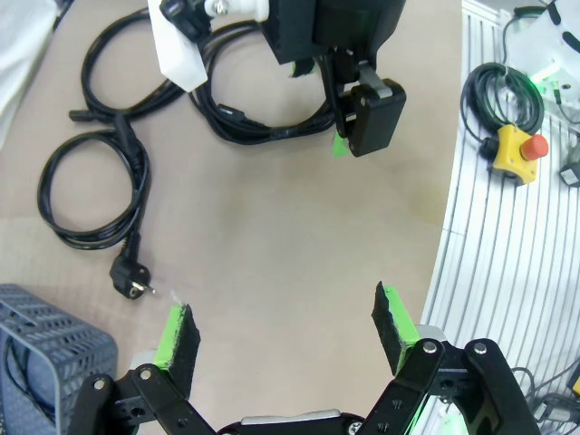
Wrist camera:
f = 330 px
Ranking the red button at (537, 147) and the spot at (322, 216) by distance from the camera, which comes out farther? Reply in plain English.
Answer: Depth comparison of the red button at (537, 147) and the spot at (322, 216): the farther is the red button at (537, 147).
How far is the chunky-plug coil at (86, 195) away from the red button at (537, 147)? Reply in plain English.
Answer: Measured in 3D, the distance from the chunky-plug coil at (86, 195) to the red button at (537, 147) is 24.3 inches.
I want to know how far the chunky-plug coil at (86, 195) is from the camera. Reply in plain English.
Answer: In camera coordinates, the chunky-plug coil at (86, 195) has a depth of 13.1 inches.
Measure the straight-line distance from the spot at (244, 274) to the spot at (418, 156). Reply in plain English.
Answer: A straight line from the spot at (244, 274) to the spot at (418, 156) would be 8.8 inches long.
